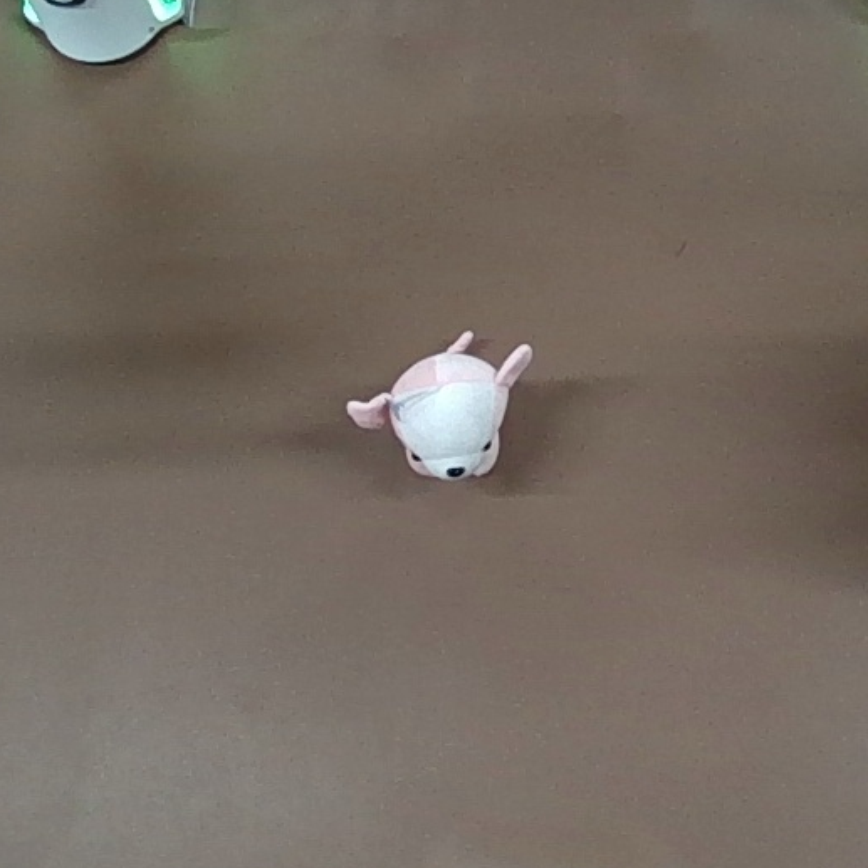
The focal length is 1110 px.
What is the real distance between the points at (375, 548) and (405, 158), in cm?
44.4
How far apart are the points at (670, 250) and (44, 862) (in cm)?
84.3
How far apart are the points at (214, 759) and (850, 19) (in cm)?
106.4
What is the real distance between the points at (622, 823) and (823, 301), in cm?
56.4
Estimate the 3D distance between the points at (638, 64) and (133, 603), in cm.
79.8
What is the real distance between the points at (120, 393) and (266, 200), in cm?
26.4
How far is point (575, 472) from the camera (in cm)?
110.9
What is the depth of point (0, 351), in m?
1.170
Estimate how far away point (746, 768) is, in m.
1.007
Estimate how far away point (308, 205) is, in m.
1.225
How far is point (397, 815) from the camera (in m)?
1.002
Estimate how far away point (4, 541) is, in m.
1.099
